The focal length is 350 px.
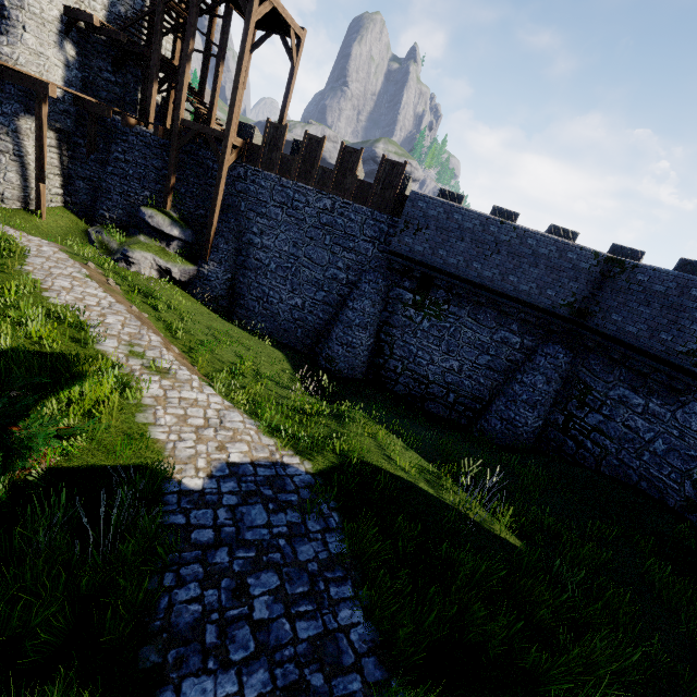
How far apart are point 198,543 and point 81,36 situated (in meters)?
25.2

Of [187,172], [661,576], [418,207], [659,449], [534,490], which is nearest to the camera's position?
[661,576]

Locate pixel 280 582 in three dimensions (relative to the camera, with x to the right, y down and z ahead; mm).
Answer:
(-954, 3273, 4883)

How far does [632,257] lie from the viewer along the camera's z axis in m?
15.9

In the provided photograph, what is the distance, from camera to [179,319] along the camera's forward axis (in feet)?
46.1

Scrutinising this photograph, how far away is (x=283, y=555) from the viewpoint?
207 inches

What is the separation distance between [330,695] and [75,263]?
49.7 feet

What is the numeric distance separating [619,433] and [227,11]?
82.0 feet

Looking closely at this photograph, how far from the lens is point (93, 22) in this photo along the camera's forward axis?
16.0 meters

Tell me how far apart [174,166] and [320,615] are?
19884mm

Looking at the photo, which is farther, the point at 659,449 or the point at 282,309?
the point at 282,309

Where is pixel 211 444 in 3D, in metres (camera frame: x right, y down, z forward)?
(-2.68, 1.89, 6.84)

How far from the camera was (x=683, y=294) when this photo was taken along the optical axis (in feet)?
36.0

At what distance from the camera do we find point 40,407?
5.64m

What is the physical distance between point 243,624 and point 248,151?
1864cm

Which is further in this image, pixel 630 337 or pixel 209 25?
pixel 209 25

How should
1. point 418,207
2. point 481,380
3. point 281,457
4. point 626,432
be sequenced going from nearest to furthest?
point 281,457, point 626,432, point 418,207, point 481,380

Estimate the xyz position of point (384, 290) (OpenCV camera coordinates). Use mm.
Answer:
(1704, -2722, 16281)

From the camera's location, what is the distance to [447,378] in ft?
54.0

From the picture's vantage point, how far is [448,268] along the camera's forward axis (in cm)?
1484

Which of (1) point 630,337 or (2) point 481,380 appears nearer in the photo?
(1) point 630,337

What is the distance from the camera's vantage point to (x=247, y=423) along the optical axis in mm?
7957

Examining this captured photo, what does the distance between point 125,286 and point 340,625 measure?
14455mm
